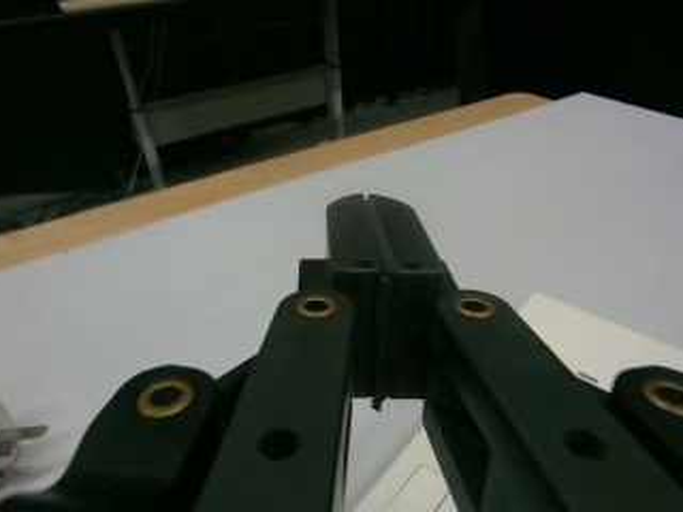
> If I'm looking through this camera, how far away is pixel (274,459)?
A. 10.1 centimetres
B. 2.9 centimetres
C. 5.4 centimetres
C
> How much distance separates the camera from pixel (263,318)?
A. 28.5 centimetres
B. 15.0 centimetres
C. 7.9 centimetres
A
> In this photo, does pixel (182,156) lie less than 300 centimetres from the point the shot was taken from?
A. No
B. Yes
B
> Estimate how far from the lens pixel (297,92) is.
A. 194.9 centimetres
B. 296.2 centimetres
A
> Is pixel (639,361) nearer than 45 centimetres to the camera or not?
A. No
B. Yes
B
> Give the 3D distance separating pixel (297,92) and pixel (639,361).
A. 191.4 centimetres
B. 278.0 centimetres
A
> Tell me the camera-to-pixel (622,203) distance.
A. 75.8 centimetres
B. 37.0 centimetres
B
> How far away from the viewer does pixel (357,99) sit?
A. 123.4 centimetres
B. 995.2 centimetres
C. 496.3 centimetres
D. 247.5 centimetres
D
